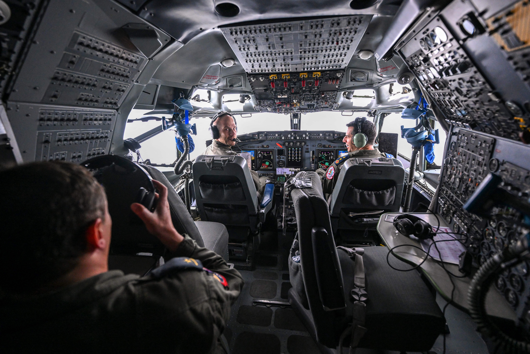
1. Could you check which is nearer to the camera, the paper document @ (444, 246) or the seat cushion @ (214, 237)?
paper document
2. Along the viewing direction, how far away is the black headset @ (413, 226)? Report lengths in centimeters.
113.8
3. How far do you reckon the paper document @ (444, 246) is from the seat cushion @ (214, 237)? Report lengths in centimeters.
112.1
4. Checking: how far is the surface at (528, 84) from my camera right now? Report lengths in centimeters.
76.5
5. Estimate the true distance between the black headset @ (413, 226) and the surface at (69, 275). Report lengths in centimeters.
123.8
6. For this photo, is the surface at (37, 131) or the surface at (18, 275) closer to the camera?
surface at (18, 275)
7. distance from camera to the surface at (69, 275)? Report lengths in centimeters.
60.7
